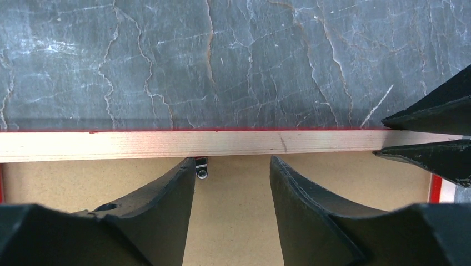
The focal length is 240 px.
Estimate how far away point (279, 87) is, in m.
0.17
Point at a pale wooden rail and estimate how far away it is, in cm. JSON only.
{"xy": [25, 146], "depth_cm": 12.4}
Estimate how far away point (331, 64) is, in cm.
18.1
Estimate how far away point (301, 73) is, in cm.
17.6
